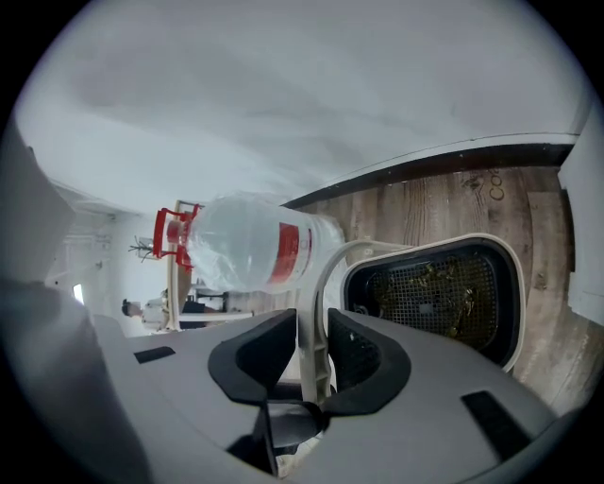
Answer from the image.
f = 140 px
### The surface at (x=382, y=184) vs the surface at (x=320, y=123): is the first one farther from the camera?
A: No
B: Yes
B

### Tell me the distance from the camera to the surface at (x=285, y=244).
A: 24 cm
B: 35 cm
B

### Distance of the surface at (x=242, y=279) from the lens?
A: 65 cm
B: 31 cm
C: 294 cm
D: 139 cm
B

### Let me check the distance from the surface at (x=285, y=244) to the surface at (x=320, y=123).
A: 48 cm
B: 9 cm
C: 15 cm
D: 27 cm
D

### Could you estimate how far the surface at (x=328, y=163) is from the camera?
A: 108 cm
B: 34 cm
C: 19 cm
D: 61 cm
B

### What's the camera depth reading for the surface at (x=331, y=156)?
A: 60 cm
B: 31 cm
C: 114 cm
B

